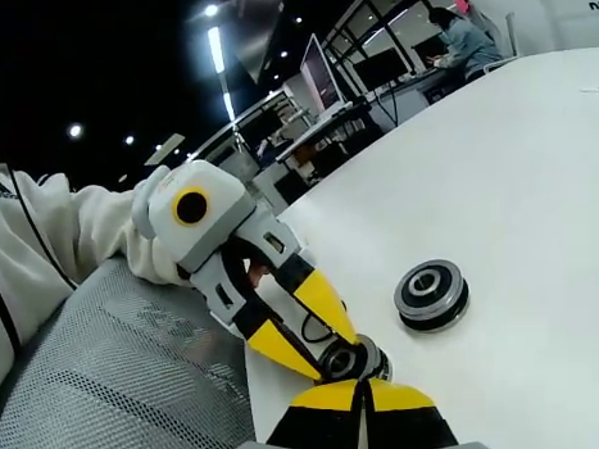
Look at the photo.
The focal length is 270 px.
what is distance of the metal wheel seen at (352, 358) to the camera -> Around 12.8 centimeters
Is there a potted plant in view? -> No
